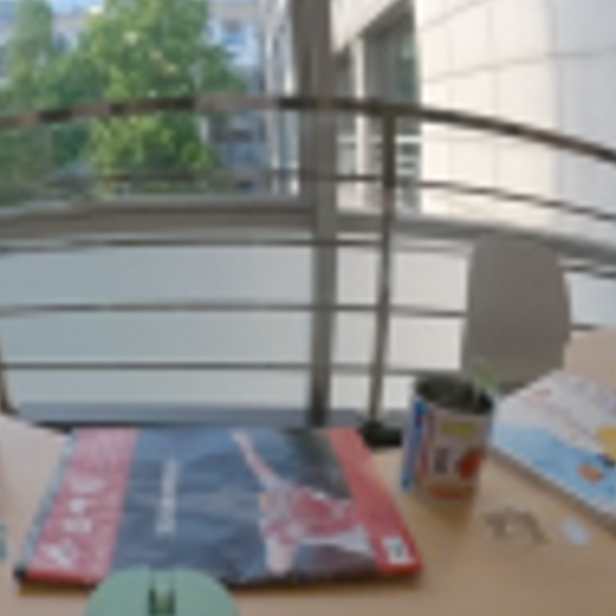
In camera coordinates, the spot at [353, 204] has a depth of 180 cm.
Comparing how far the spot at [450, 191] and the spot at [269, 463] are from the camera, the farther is the spot at [450, 191].
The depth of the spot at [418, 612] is 33 cm.
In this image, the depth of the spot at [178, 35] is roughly 163 cm.
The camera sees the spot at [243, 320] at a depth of 185 cm.
